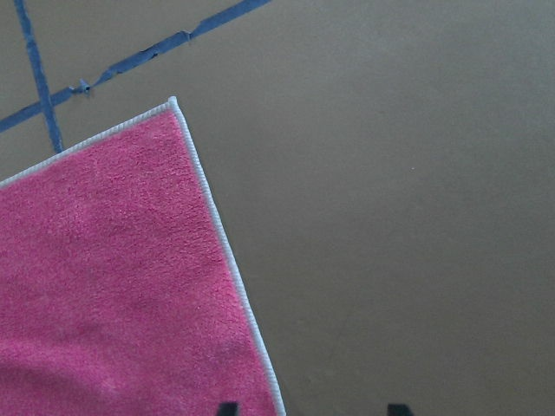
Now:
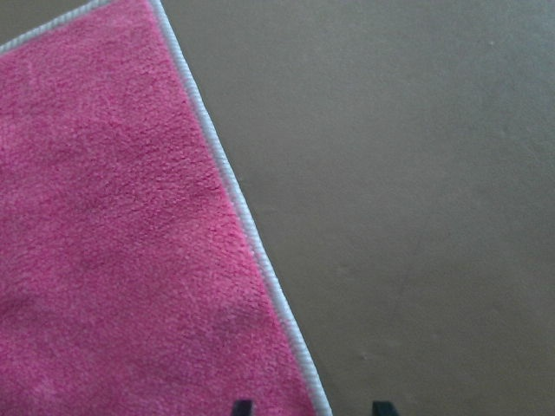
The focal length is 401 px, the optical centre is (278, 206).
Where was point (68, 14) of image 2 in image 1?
[121, 125]
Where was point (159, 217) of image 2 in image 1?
[182, 277]
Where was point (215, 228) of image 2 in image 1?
[217, 289]
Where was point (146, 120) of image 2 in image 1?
[173, 208]
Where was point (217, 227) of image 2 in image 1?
[218, 288]
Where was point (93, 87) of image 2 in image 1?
[138, 181]
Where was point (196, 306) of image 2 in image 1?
[203, 341]
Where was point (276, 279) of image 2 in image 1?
[256, 325]
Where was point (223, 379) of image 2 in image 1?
[220, 387]
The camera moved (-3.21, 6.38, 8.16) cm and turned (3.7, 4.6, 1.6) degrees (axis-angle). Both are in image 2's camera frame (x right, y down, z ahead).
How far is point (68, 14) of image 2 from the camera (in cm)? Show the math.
Same point in image 1: (121, 125)
Lens distortion: small
Without the rotation = (121, 125) rotated by (-3.7, -4.6, -1.6) degrees = (83, 154)
Shift in y = 154 - 14 = 140 px
Pixels from centre = 154 - 206 = -52 px
Depth = (focal length * move down - pixels from centre * move ahead) / shift = (401 * 6.38 - (-52) * 8.16) / 140 = (2558.38 - (-424.32)) / 140 = 2982.7 / 140 = 21.3 cm
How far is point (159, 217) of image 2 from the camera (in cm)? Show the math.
Same point in image 1: (182, 277)
Lens distortion: small
Without the rotation = (182, 277) rotated by (-3.7, -4.6, -1.6) degrees = (148, 309)
Shift in y = 309 - 217 = 92 px
Pixels from centre = 309 - 206 = 103 px
Depth = (focal length * move down - pixels from centre * move ahead) / shift = (401 * 6.38 - 103 * 8.16) / 92 = (2558.38 - 840.48) / 92 = 1717.9 / 92 = 18.7 cm
